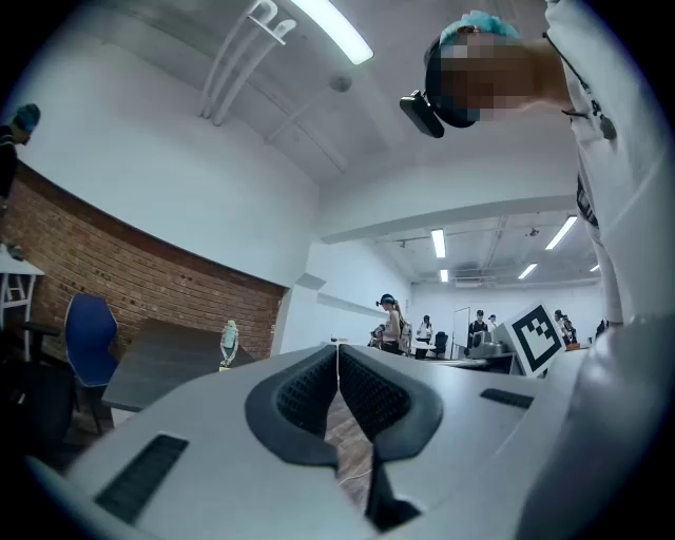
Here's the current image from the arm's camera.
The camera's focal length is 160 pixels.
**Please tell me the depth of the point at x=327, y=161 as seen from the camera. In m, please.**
About 2.242 m from the camera.

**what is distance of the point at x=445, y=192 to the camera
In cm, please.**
131.2 cm, roughly.

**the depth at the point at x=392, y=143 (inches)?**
About 75.9 in.

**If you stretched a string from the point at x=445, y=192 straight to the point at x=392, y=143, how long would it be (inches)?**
Looks like 49.4 in.

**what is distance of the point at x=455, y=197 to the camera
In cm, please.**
Roughly 124.0 cm from the viewpoint.

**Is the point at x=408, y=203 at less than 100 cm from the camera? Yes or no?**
no

